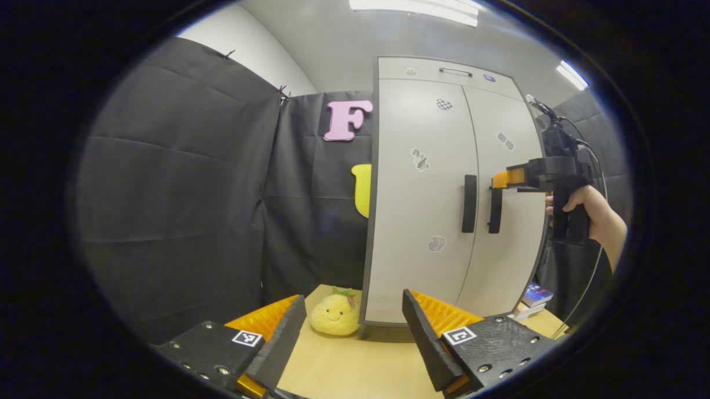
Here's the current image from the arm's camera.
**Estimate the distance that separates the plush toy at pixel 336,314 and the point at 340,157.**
roughly 86.4 centimetres

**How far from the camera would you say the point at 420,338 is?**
roughly 7.8 centimetres

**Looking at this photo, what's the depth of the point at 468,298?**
roughly 37.5 centimetres

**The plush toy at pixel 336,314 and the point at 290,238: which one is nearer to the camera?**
the plush toy at pixel 336,314

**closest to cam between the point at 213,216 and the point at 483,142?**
the point at 483,142

